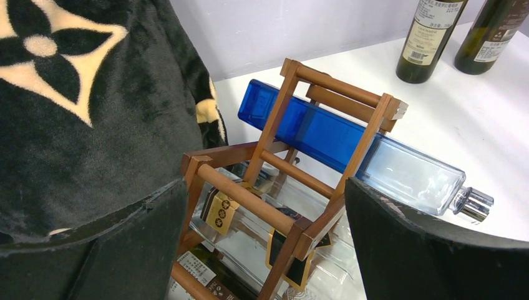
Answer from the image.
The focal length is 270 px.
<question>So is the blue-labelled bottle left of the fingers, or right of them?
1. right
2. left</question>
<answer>1. right</answer>
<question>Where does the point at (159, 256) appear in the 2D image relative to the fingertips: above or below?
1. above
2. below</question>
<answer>2. below</answer>
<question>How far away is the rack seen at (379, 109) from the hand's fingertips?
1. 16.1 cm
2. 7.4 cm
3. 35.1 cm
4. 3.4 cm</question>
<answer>1. 16.1 cm</answer>
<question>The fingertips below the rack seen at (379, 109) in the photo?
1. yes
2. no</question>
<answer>1. yes</answer>
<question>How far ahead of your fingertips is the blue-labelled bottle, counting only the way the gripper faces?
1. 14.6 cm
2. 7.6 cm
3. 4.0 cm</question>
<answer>2. 7.6 cm</answer>
